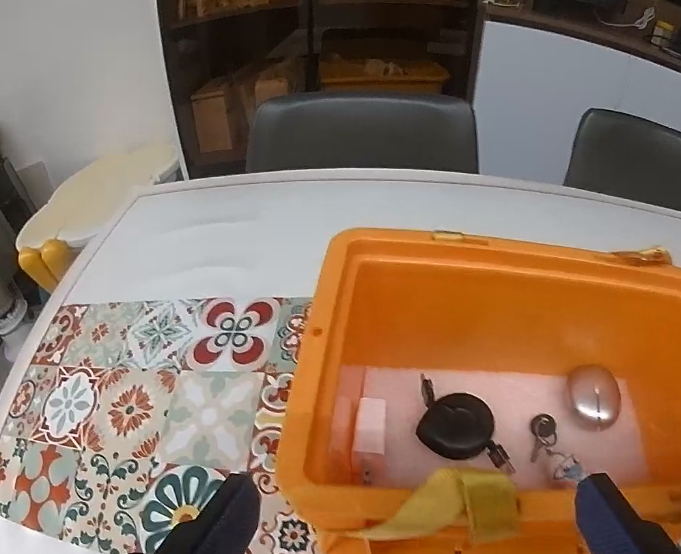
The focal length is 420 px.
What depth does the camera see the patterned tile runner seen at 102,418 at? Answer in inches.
14.3 in
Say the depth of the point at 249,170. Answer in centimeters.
71.0 cm
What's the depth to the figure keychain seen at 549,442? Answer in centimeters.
29.2 cm
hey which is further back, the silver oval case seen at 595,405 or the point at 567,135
the point at 567,135
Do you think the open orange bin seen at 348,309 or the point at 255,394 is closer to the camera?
the open orange bin seen at 348,309
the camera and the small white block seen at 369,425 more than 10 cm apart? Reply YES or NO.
YES
